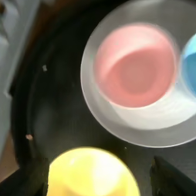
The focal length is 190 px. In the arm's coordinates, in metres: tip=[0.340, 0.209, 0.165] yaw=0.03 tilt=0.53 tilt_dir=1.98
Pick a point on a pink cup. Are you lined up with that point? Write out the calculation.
Pink cup: pixel (134, 66)
Going straight down, the gripper lands at: (124, 127)
Offset right in the image ≈ 0.013 m
Offset up in the image ≈ 0.080 m
Image right, in the arm's axes = (cos(yaw), sin(yaw)) = (cos(0.03), sin(0.03)) = (1.000, 0.030)
Image up, in the arm's axes = (-sin(yaw), cos(yaw)) = (-0.030, 1.000)
Move = offset right · image right + offset up · image up = 0.013 · (1.000, 0.030) + 0.080 · (-0.030, 1.000) = (0.011, 0.080) m
Target = tip + move = (0.340, 0.209) + (0.011, 0.080) = (0.351, 0.289) m
Distance to move = √(0.011² + 0.080²) = 0.081 m
Lined up (within 0.02 m)? 0.081 ≥ 0.02, so no
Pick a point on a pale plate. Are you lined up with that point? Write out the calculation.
Pale plate: pixel (146, 132)
Going straight down, the gripper lands at: (124, 127)
Offset right in the image ≈ 0.028 m
Offset up in the image ≈ -0.007 m
Image right, in the arm's axes = (cos(yaw), sin(yaw)) = (cos(0.03), sin(0.03)) = (1.000, 0.030)
Image up, in the arm's axes = (-sin(yaw), cos(yaw)) = (-0.030, 1.000)
Move = offset right · image right + offset up · image up = 0.028 · (1.000, 0.030) + (-0.007) · (-0.030, 1.000) = (0.028, -0.006) m
Target = tip + move = (0.340, 0.209) + (0.028, -0.006) = (0.368, 0.203) m
Distance to move = √(0.028² + (-0.006)²) = 0.029 m
Lined up (within 0.02 m)? 0.029 ≥ 0.02, so no
